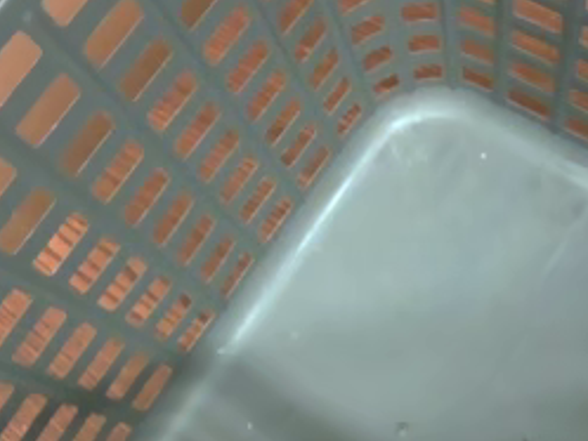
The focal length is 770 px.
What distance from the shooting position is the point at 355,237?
1.231ft

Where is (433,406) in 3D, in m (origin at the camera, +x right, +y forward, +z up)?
(0.063, 0.336, -0.084)

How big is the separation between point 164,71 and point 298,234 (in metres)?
0.13

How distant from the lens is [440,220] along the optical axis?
1.206 feet

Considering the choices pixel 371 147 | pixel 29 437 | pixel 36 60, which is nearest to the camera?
pixel 36 60

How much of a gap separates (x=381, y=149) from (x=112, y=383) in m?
0.17

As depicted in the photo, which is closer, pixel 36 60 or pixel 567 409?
pixel 36 60

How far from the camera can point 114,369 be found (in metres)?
0.33

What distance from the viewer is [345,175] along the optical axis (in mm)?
383

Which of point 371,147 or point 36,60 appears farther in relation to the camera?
point 371,147

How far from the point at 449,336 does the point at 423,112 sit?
114mm

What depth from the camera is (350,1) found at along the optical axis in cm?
33.2

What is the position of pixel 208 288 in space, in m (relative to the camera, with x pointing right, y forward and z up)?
(-0.038, 0.355, -0.032)

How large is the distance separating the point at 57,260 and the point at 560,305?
21.3 centimetres

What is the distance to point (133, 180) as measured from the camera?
28.5 cm

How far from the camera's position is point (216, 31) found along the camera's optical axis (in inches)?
11.33

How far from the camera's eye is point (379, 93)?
0.38 meters

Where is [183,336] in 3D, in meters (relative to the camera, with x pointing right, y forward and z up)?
(-0.049, 0.355, -0.053)

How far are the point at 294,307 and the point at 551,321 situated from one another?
0.12 metres

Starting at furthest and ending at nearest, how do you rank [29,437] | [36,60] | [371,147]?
[371,147] > [29,437] > [36,60]

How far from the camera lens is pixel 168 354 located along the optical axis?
353mm

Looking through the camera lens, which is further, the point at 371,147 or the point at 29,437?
the point at 371,147

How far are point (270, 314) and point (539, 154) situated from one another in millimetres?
151
